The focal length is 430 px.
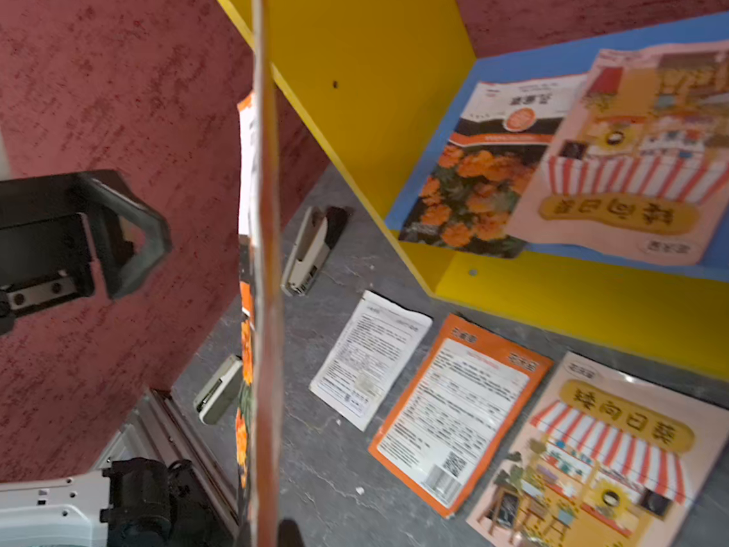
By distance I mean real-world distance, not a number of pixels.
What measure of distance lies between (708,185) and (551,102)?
0.140 m

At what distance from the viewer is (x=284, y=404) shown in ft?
1.860

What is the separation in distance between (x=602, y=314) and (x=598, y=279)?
35 mm

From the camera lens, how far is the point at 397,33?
16.40 inches

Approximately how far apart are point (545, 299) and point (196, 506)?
0.465 meters

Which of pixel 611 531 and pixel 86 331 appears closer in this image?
pixel 611 531

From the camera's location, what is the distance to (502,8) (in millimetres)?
689

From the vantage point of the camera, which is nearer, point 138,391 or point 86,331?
point 86,331

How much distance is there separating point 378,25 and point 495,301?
0.279 m

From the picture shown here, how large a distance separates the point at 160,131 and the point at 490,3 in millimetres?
515

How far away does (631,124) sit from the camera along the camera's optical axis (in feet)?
1.218

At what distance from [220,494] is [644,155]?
54.6cm

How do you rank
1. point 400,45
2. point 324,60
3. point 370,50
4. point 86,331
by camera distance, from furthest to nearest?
point 86,331 > point 400,45 > point 370,50 > point 324,60

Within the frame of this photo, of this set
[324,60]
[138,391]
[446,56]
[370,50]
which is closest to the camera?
[324,60]

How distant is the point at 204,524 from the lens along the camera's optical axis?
49.7 centimetres

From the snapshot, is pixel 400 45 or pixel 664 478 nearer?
pixel 664 478

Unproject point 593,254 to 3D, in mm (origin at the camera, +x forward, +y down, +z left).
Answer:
(334, -10, -146)

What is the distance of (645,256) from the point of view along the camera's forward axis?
0.315m

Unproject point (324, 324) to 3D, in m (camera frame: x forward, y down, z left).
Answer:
(0.614, 0.068, 0.062)

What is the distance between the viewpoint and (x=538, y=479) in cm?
39.9

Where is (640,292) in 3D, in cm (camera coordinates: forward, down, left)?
(44.5, 1.8, -23.2)

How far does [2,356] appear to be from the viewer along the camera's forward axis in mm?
553

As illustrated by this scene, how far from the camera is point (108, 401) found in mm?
688
